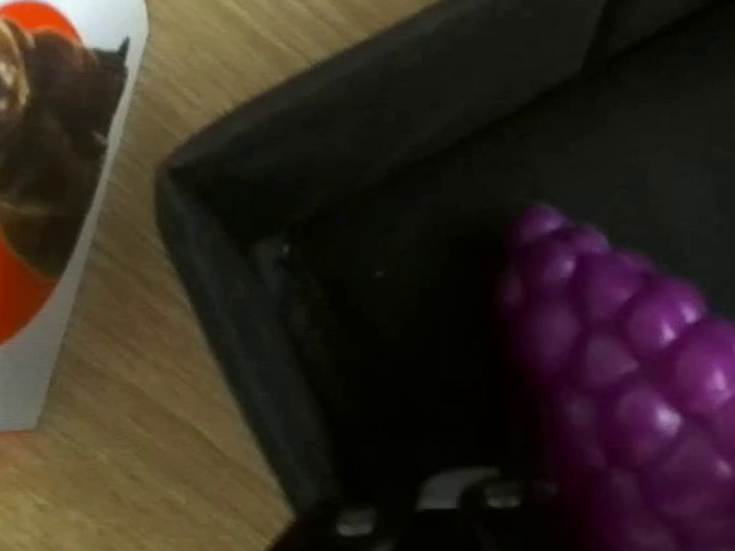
Now determine: the grapes at (662, 408) or the surface at (335, 275), which is farther from the camera? surface at (335, 275)
How far does the surface at (674, 360) lie from the point of view of this shot in centimetres? 14.7
How far apart, point to point, are the surface at (98, 477) and the grapes at (662, 408) in centimetres? 11.5
what depth is the surface at (98, 477) at
In centimetres, please. 19.9
How far off is the surface at (146, 466) from whoever took this picture in centimetres? 19.9
